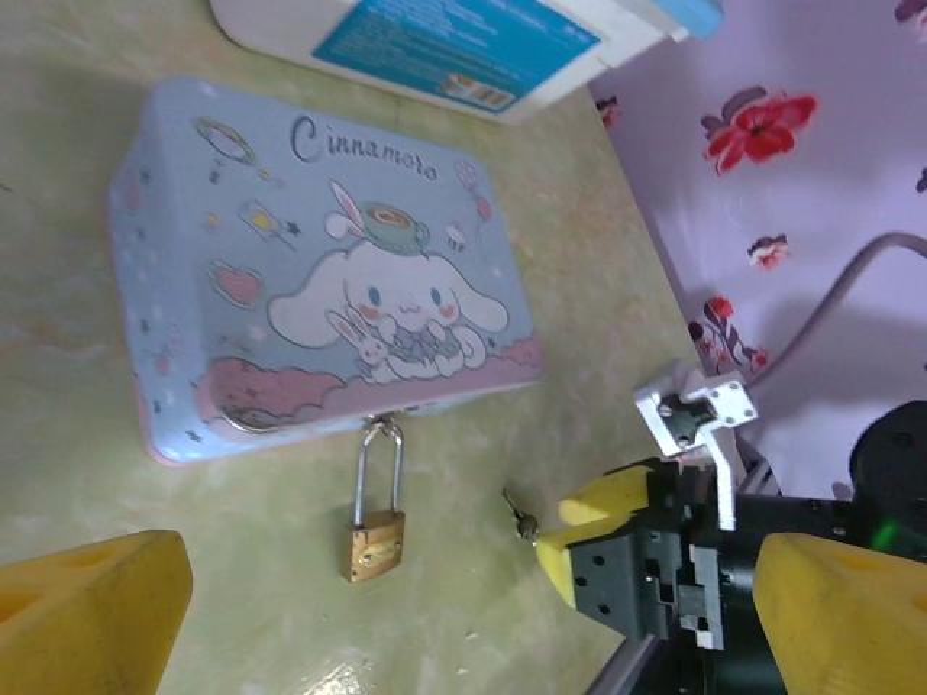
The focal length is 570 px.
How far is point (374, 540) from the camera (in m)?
0.256
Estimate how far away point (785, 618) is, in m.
0.086
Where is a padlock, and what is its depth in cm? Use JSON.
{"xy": [374, 532], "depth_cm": 25.5}
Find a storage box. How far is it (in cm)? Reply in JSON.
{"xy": [316, 271], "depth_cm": 21.2}
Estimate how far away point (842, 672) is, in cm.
7.4
